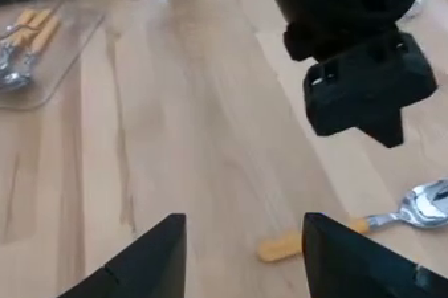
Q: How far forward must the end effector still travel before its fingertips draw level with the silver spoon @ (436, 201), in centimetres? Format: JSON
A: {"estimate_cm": 22.9}
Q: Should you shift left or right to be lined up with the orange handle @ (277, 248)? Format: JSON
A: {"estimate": "right"}
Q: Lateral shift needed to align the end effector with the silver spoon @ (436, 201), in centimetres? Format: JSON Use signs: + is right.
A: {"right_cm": 18.7}
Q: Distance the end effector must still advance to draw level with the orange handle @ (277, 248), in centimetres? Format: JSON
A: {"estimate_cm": 21.7}
